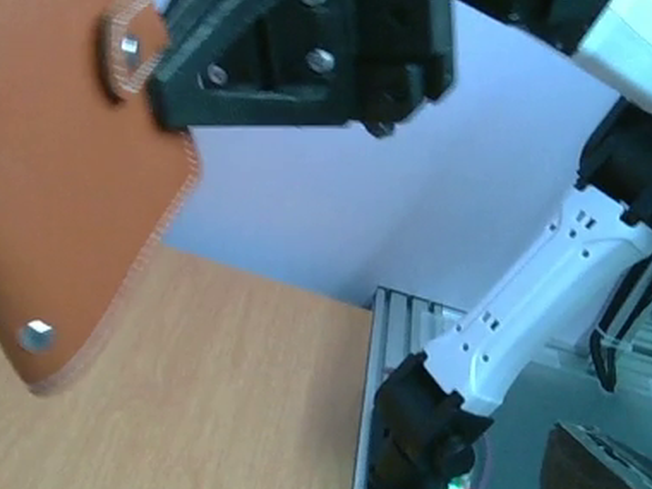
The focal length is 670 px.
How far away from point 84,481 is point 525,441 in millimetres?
464

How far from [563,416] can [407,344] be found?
0.191 metres

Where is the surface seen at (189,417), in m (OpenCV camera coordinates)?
(-0.134, 0.169, 0.651)

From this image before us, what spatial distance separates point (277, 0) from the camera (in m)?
0.202

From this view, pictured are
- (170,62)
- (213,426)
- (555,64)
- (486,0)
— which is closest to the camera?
(170,62)

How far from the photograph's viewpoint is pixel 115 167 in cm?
14.6

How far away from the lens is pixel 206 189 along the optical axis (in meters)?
0.854

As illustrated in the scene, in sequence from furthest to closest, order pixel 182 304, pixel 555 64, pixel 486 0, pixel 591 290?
1. pixel 182 304
2. pixel 555 64
3. pixel 591 290
4. pixel 486 0

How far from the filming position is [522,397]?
81.2 centimetres

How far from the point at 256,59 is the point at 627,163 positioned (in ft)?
1.176

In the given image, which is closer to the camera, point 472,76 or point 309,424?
point 309,424

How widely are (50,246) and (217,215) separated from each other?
0.750m

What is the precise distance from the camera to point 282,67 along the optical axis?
0.703 feet

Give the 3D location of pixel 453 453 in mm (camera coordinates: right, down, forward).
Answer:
(100, 166, 555)

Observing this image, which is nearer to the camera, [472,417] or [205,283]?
[472,417]

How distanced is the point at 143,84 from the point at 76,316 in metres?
0.057

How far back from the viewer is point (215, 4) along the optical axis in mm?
180

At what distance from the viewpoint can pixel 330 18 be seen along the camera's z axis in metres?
0.204

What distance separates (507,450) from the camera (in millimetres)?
736

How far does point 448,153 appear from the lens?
80.1 centimetres

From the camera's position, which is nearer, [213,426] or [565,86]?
[213,426]

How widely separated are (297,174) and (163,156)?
67.1 cm

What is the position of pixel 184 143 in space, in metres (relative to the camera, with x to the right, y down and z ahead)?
(-0.038, -0.027, 0.175)
